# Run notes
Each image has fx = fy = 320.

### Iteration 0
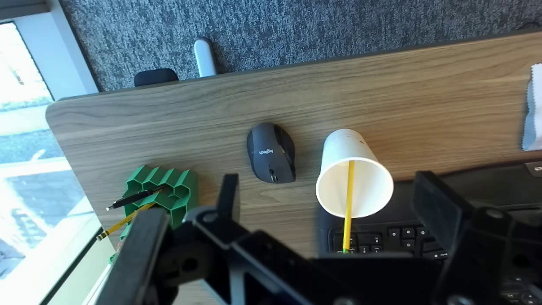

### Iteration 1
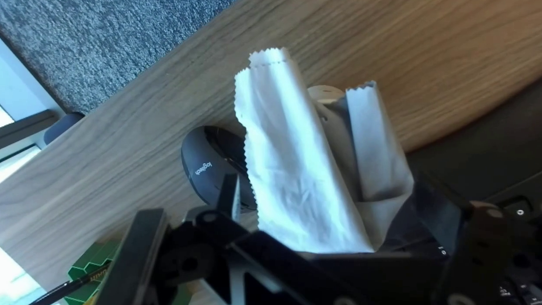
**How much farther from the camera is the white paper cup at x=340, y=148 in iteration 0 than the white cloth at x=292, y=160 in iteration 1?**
22.8cm

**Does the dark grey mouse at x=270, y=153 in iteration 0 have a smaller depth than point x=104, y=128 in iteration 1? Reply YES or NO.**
NO

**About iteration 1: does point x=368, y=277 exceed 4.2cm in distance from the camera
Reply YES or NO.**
YES

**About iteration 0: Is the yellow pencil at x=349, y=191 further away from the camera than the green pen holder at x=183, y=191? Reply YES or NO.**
NO

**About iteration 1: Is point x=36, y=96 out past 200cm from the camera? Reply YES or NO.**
NO

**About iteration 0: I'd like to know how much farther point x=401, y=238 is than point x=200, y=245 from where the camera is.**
39.7cm

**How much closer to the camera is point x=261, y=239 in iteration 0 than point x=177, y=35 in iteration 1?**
94.8cm

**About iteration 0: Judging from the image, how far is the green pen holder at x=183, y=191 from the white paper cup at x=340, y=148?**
26.1cm

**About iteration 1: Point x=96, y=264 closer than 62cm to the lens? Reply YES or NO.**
YES

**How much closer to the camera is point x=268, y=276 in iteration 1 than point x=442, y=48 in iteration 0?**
32.5cm

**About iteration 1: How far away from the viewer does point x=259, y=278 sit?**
8.4cm

